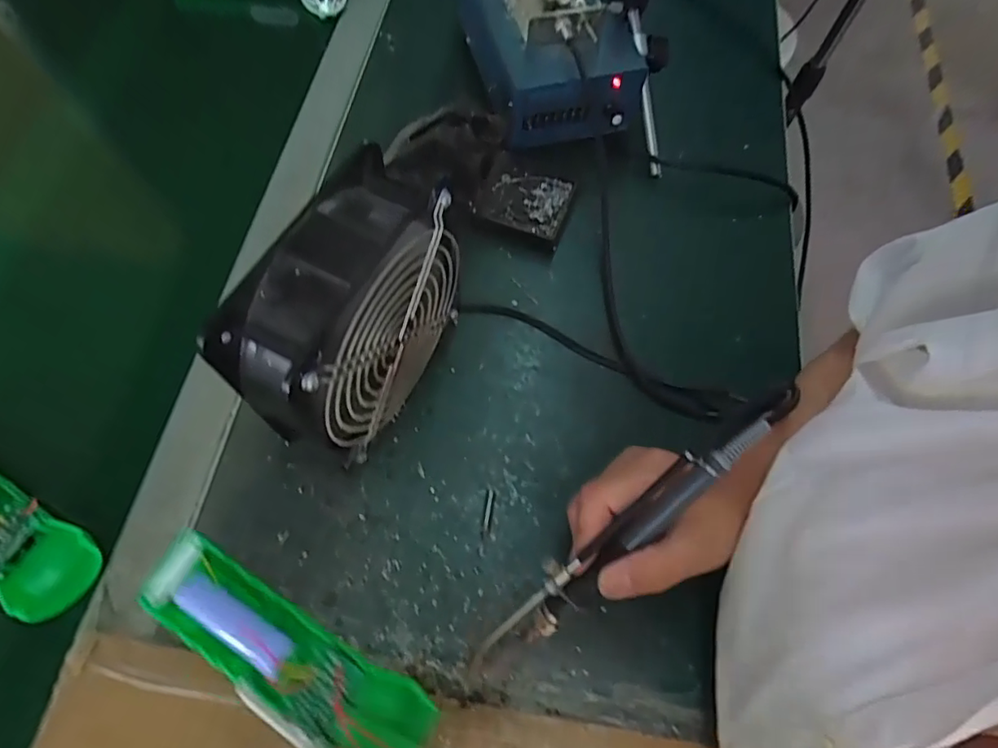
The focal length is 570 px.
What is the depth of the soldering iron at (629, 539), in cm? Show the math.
Edge pixels: (472, 680), (794, 382)
Physical size across the view ≈ 22.5 cm
Size in pixels = √((794 − 472)² + (680 − 382)²) = 439 px
Distance = focal length × physical size ÷ size in pixels = 570 × 22.5 ÷ 439 = 29.2 cm
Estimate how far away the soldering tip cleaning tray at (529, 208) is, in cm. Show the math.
Edge pixels: (480, 189), (565, 217)
Physical size across the view ≈ 7.6 cm
Size in pixels = √((565 − 480)² + (217 − 189)²) = 89 px
Distance = focal length × physical size ÷ size in pixels = 570 × 7.6 ÷ 89 = 48.7 cm
